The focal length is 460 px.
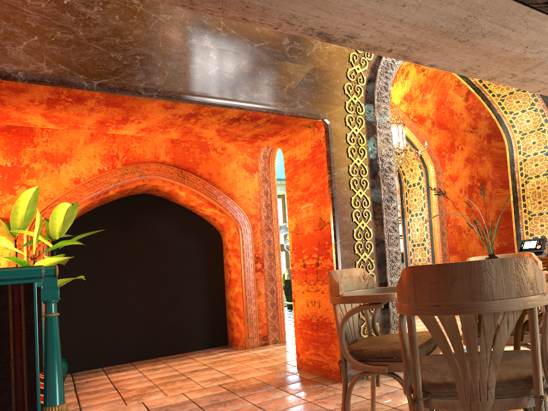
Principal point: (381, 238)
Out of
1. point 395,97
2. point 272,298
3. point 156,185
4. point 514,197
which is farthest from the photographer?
point 395,97

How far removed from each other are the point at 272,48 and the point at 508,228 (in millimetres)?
8219

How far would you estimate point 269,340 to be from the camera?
7.47m

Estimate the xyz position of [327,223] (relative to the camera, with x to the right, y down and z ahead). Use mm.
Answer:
(-599, -155, 4800)

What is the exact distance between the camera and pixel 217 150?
7.24m

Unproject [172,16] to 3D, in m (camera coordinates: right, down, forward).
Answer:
(-1.85, -1.91, 3.92)

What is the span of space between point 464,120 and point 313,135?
648 centimetres

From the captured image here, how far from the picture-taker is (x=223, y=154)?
23.9ft

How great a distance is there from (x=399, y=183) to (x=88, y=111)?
7457 mm

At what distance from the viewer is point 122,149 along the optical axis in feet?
21.2

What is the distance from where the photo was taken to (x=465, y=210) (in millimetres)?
10459

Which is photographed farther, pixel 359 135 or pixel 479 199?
pixel 479 199

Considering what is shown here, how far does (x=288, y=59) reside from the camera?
14.9ft

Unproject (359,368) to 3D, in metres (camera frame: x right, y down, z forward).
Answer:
(-0.14, 0.82, 2.86)

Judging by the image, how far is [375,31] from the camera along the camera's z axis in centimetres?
250

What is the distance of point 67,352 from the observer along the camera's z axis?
258 inches

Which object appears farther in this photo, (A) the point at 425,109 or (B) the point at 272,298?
(A) the point at 425,109

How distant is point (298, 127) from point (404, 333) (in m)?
3.42

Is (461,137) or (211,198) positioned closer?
(211,198)

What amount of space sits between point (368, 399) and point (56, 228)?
4423 millimetres

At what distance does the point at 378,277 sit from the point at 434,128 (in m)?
5.99

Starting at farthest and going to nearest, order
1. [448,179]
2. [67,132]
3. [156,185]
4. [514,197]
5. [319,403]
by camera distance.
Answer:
[448,179] → [514,197] → [156,185] → [67,132] → [319,403]

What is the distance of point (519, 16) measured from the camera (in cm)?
264
